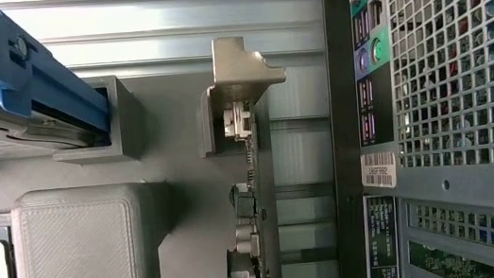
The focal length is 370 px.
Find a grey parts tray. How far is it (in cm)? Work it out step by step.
Location: (93, 250)
Edge pixels: (16, 259), (158, 247)
Size in pixels = sqrt((158 - 16)^2 + (259 - 247)^2) = 143 px
Actual size ≈ 3.0 cm
Distance = focal length * actual size / size in pixels = 370 * 3.0 / 143 = 7.8 cm
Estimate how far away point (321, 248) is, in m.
0.227
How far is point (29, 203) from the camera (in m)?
0.077
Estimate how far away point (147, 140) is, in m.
0.216
